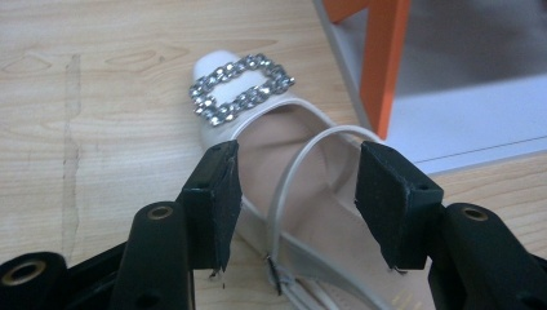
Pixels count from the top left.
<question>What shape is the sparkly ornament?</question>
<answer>It is a roughly rectangular open frame with rounded corners.</answer>
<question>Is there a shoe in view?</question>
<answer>Yes, there is one.</answer>
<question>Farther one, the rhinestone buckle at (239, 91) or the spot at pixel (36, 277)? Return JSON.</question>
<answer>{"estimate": "rhinestone buckle at (239, 91)"}</answer>
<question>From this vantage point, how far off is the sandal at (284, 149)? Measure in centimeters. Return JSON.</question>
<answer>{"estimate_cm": 17.2}</answer>
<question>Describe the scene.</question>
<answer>A pale shoe with a sparkly ornament and a thin strap lies on a light wood-grain surface. Two black gripper fingers are on either side of it. An orange upright piece stands on a pale grey panel at the upper right.</answer>
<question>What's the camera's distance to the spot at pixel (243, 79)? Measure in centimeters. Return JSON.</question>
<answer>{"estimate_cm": 16.6}</answer>
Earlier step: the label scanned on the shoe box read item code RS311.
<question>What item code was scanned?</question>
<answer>RS311</answer>
